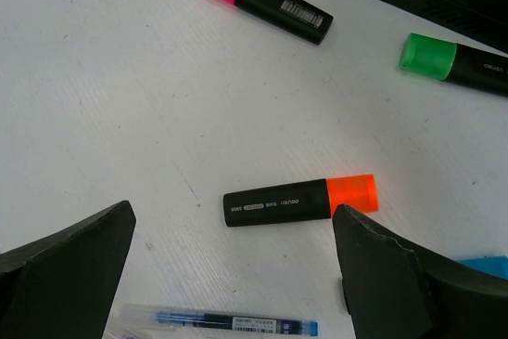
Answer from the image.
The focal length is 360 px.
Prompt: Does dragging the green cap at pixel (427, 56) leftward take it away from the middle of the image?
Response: no

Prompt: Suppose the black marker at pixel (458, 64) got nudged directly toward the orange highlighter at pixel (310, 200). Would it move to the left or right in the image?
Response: left

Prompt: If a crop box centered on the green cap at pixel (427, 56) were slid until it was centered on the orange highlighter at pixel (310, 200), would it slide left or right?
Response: left

